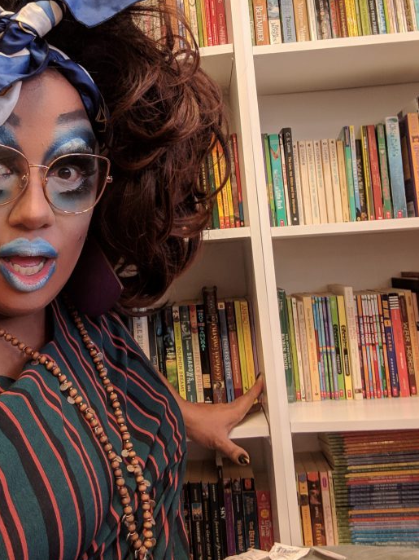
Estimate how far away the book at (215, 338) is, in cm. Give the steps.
Edge pixels: (209, 287), (219, 403)
Physical size ≈ 27.9 cm
Size in pixels = sqrt((219 - 209)^2 + (403 - 287)^2) = 116 px
Focal length ≈ 640 px
Distance = focal length * physical size / size in pixels = 640 * 27.9 / 116 = 153.9 cm
